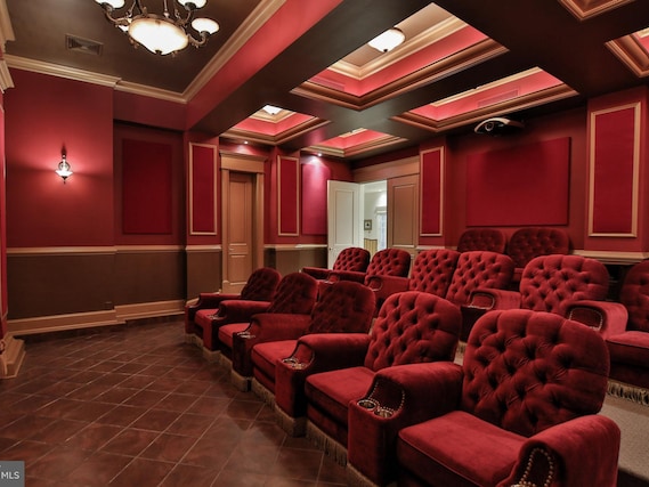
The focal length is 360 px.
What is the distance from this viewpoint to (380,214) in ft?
37.0

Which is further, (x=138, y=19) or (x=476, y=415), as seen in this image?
(x=138, y=19)

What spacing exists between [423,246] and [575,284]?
312 centimetres

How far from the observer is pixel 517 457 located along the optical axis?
4.16 ft

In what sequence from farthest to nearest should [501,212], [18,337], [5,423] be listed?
[501,212] > [18,337] > [5,423]

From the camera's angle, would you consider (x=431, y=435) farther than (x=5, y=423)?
No

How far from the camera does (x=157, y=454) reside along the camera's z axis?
6.71 feet

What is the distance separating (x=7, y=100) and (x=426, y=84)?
15.9 ft

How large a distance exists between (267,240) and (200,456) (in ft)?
16.6

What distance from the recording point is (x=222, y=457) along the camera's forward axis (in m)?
2.03

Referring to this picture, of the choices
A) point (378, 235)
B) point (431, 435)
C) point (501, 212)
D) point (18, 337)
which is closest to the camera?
point (431, 435)

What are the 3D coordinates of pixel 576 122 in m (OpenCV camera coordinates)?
(3.31, -1.59, 4.84)

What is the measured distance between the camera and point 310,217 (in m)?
7.53

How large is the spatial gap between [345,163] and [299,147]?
170cm

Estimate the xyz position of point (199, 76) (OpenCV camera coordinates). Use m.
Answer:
(-1.74, -2.30, 4.87)

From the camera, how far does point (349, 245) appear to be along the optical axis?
772 cm

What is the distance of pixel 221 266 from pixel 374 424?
522cm

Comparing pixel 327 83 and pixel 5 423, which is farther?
pixel 327 83

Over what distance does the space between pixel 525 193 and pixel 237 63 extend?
14.2 feet

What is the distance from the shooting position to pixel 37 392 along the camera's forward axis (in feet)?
9.20

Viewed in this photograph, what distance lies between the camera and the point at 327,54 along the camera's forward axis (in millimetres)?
3212

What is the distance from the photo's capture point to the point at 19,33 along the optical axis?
3.72 metres

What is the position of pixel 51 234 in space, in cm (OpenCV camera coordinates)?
(-346, -12, 438)
